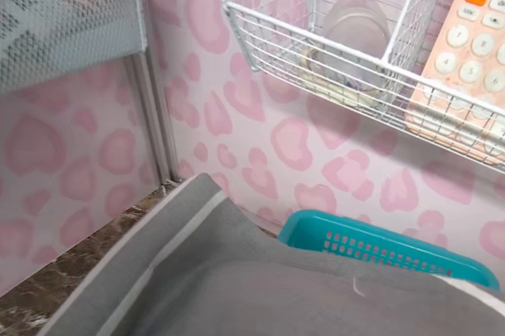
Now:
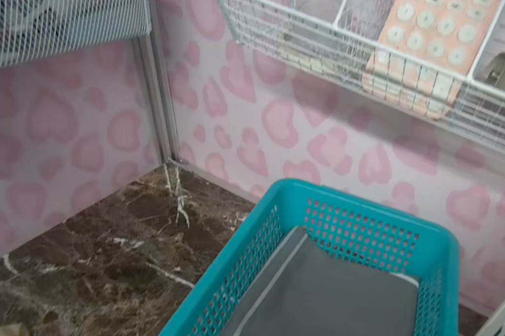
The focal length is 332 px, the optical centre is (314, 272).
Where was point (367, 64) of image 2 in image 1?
[411, 100]
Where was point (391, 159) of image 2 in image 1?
[419, 186]
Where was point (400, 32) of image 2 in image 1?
[452, 60]
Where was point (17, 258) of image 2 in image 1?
[2, 309]
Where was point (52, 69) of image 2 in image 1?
[34, 92]
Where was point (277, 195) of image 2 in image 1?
[295, 229]
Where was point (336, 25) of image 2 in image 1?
[384, 61]
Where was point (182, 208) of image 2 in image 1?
hidden
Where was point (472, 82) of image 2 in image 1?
out of view
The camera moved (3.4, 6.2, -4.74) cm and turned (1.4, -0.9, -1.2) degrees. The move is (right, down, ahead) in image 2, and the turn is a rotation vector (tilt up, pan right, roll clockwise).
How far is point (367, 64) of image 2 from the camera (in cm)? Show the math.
Match in image 1: (411, 100)
Lens distortion: small, but non-square pixels can throw off triangulation
Depth: about 30.3 cm
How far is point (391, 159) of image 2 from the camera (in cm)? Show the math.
Match in image 1: (419, 186)
Lens distortion: small, but non-square pixels can throw off triangulation
Depth: about 48.3 cm
